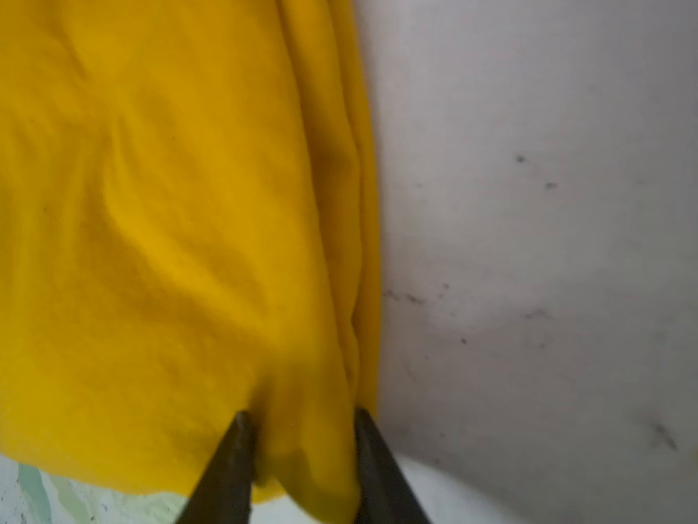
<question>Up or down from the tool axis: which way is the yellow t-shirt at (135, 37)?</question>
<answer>Up</answer>
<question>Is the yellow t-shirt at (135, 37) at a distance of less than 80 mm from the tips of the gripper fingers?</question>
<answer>Nope</answer>
